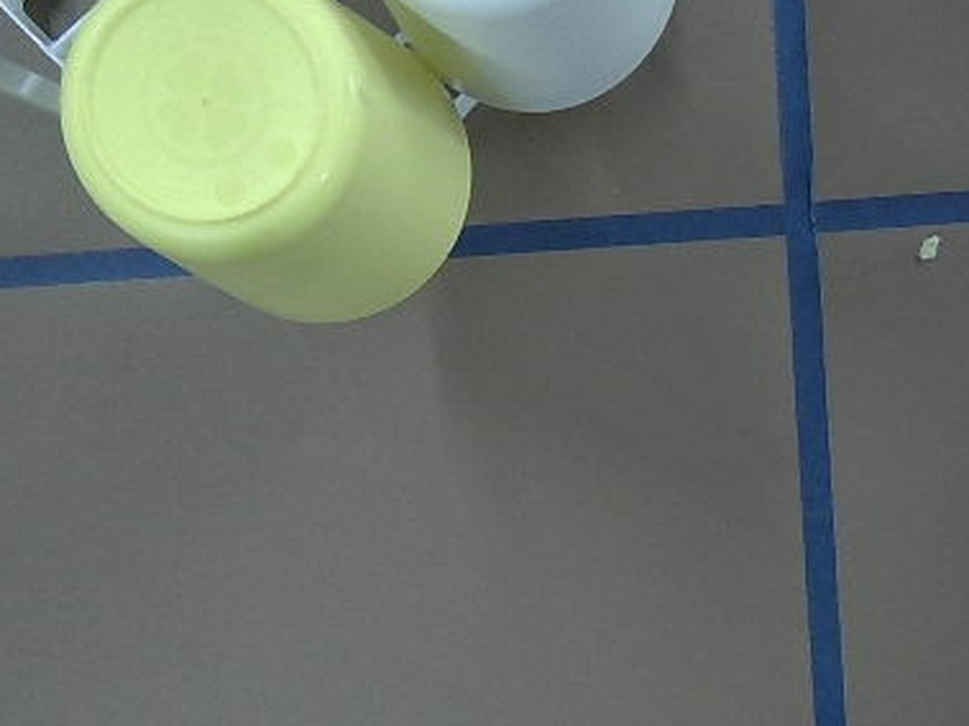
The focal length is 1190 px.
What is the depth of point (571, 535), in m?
0.378
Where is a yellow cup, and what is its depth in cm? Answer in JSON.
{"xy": [249, 126], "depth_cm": 21.9}
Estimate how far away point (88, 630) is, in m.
0.384
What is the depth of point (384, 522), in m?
0.380
